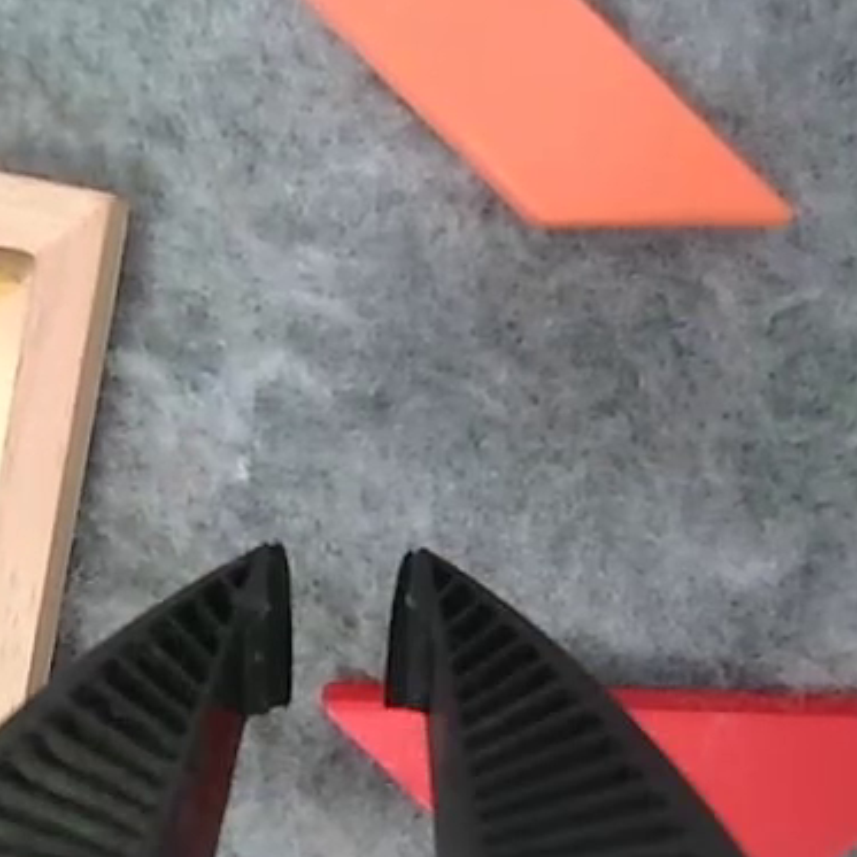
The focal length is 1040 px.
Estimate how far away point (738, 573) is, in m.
0.15
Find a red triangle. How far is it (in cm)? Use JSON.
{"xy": [715, 766], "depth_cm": 15.0}
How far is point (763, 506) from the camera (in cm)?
15.2
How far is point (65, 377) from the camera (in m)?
0.15
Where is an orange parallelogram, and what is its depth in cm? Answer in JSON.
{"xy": [543, 97], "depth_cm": 14.2}
